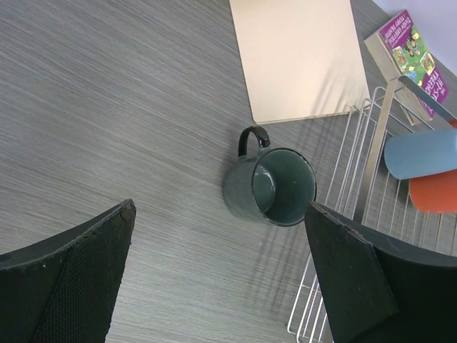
(1) Approaching the light-blue cup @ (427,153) to sweep it over to the mug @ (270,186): come at it from the left or right, in camera terms?
Solution: Right
(2) Turning the photo 90 degrees so its right edge becomes the bottom, would the light-blue cup be above or below the gripper?
Solution: Below
